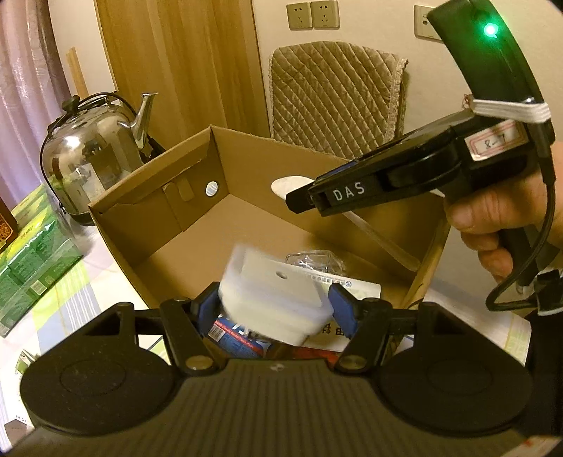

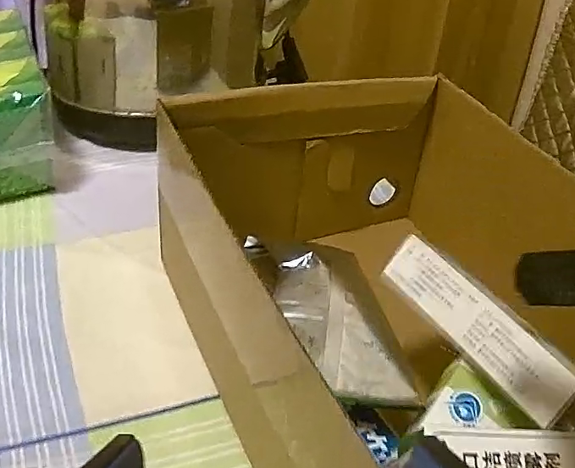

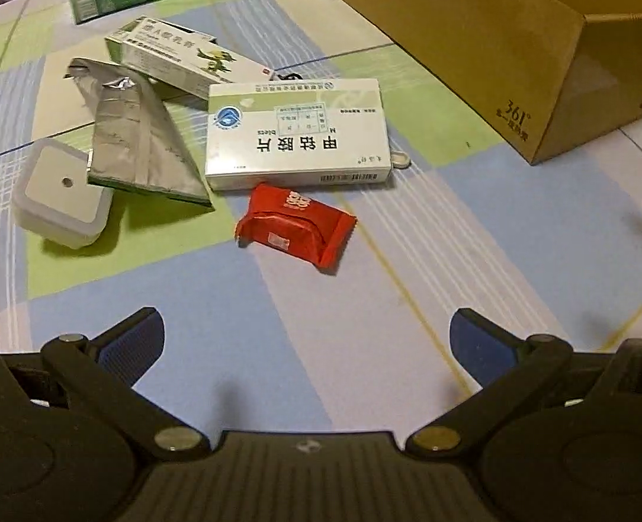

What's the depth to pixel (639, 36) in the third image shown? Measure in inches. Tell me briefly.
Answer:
About 9.4 in.
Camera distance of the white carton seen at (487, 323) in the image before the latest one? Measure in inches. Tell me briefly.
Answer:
Looks like 11.3 in.
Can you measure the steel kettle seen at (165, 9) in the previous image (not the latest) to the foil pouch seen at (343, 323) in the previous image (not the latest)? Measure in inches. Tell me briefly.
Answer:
That's roughly 13.7 in.
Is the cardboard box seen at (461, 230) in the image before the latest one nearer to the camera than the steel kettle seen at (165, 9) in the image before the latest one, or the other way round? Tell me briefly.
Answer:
the cardboard box
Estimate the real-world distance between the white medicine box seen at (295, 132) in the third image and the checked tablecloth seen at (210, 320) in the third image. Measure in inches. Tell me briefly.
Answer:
Around 5.1 in.
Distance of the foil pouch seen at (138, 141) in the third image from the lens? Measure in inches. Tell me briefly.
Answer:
Approximately 9.9 in.
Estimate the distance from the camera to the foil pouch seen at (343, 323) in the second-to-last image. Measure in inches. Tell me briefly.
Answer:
It's roughly 12.2 in from the lens.
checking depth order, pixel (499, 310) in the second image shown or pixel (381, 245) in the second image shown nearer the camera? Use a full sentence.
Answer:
It looks like pixel (499, 310) in the second image shown is nearer.
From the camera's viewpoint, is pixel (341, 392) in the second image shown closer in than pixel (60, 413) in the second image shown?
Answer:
yes
